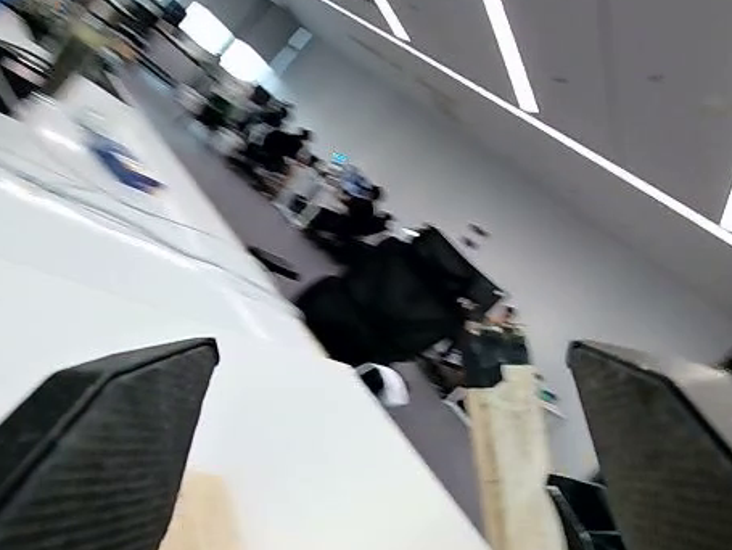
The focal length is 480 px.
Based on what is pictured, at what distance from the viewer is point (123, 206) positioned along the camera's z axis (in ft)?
2.280

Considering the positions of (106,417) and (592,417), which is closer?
(106,417)

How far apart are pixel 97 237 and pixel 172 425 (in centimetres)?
55.4

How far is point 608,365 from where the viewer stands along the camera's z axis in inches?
3.07

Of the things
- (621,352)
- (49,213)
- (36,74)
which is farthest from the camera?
(36,74)

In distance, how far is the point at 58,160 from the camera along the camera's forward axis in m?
0.668

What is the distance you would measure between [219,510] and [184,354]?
0.258 m

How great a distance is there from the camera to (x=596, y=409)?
8.3 cm

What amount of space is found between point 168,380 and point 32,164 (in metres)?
0.649

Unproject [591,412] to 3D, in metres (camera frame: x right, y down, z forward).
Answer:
(0.040, 0.025, 0.084)

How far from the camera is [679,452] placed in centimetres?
5.9

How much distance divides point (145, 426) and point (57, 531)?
2.0 cm

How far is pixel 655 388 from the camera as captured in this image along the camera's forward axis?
0.213ft

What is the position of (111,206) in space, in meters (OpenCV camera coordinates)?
(-0.332, -0.088, 0.665)

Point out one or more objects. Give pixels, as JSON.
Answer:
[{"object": "held leg", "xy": [512, 508]}]

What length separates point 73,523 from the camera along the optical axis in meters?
0.055

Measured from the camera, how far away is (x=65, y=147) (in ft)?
2.372

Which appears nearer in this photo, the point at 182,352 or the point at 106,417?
the point at 106,417
